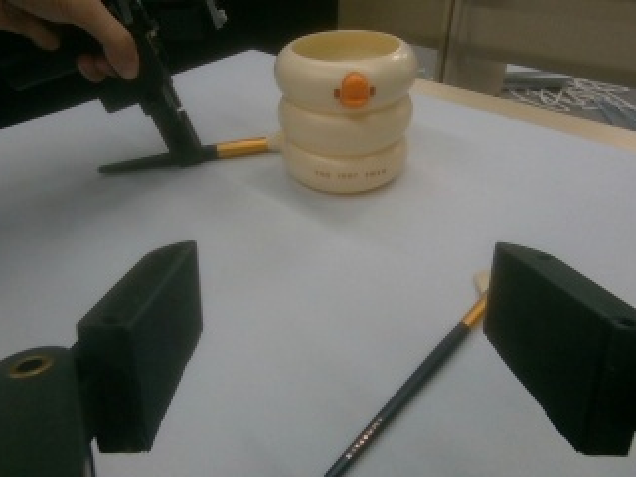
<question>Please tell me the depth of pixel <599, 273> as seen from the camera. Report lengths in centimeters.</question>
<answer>26.5 cm</answer>
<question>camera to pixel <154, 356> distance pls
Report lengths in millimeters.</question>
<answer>73 mm</answer>
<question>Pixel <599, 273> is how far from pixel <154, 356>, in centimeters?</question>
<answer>27.5 cm</answer>
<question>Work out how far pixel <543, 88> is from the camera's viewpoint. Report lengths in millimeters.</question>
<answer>2212 mm</answer>
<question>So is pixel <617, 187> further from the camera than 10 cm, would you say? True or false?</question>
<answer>True</answer>
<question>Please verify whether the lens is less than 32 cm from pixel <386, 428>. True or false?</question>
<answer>True</answer>
